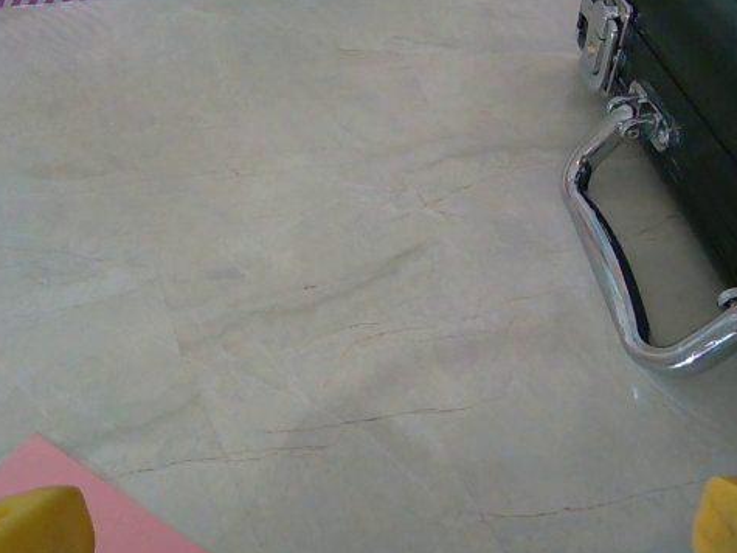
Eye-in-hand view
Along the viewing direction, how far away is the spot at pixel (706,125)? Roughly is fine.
192 mm

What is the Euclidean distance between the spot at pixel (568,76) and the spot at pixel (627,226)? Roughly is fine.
110 mm

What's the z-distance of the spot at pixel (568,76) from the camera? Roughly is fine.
302 mm

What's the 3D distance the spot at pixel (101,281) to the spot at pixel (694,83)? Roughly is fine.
222 mm

